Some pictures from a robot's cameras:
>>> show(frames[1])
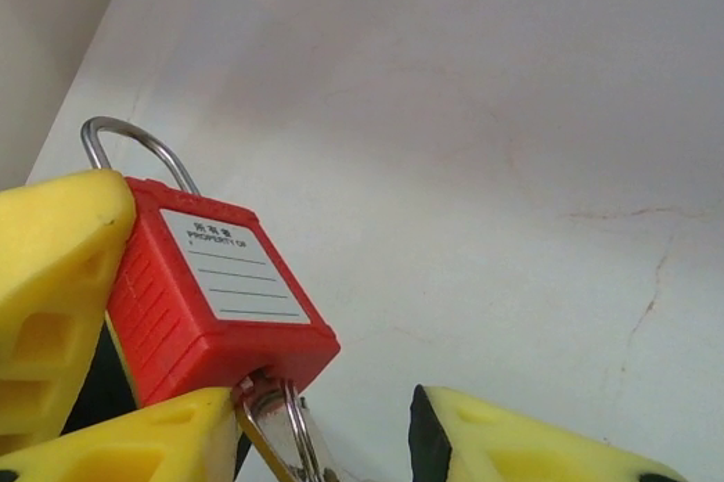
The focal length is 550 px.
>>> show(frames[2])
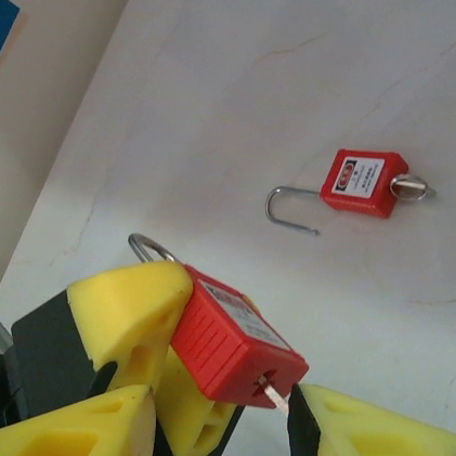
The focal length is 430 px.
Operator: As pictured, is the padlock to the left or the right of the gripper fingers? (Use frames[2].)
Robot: right
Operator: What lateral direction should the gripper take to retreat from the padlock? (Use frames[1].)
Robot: right
